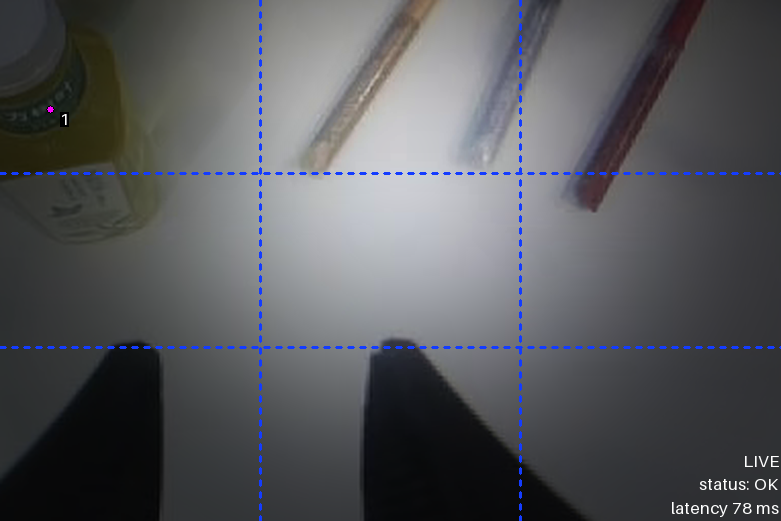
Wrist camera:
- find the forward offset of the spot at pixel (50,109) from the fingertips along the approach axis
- 8.8 inches.
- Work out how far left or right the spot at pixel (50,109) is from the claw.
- 2.8 inches to the left.
